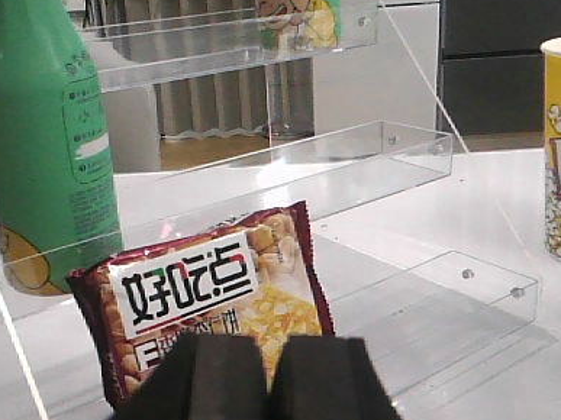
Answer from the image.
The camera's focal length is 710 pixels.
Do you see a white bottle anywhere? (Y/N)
N.
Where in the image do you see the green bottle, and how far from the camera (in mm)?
x=39, y=113, 347 mm
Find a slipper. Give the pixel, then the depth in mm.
Not in the image.
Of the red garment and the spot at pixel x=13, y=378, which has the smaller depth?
Not in view.
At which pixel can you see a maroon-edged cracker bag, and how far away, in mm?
x=206, y=293, 369 mm
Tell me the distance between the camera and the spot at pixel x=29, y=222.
About 363 mm.
